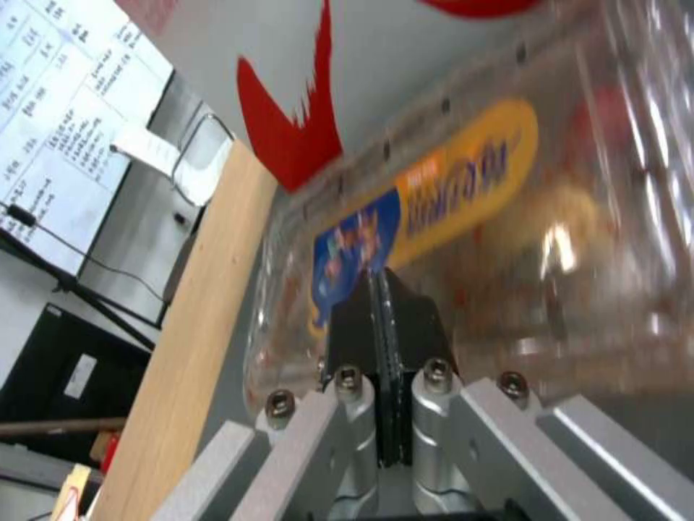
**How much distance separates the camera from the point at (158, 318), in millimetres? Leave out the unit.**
2248

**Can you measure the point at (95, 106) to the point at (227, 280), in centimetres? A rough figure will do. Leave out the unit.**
222

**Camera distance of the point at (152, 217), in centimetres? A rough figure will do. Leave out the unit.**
238

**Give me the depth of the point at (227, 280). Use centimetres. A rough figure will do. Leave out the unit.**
38

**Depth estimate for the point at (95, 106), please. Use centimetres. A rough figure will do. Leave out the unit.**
202

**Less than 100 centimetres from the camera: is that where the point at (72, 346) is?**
Nope

